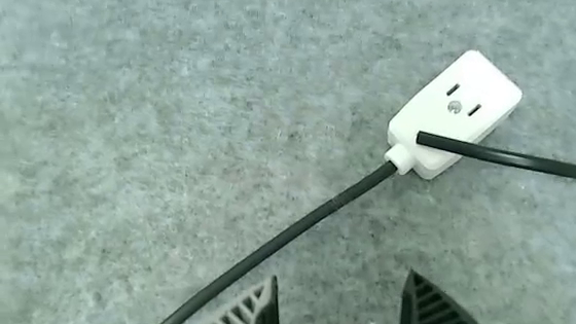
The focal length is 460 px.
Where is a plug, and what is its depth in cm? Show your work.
Pixel: (465, 102)
Endpoints: (394, 164), (500, 72)
Span in pixels = √((500 - 394)² + (164 - 72)²) = 140 px
Real span ≈ 5.6 cm
Depth = focal length · real span / span in pixels = 460 · 5.6 / 140 = 18.4 cm
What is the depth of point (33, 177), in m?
0.183
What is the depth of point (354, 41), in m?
0.219
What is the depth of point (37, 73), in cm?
19.8
